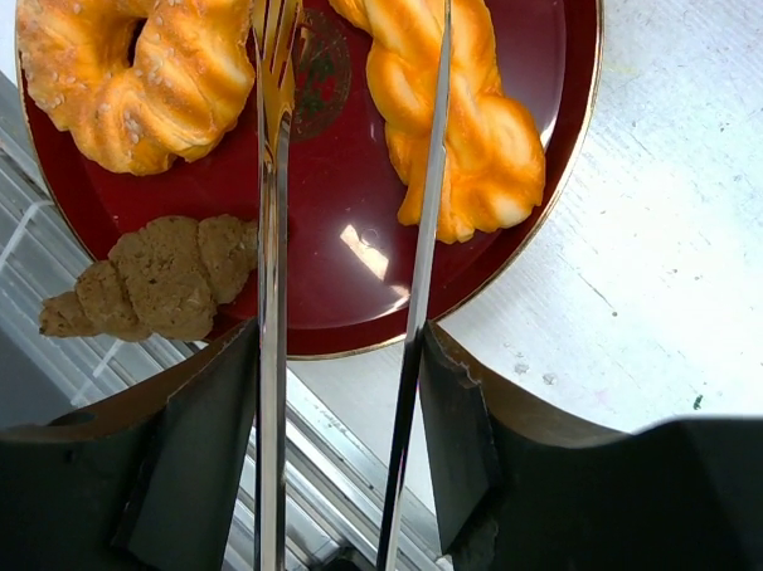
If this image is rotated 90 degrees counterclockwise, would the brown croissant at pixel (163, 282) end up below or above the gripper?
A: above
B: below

B

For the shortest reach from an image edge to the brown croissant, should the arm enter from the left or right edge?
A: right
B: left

B

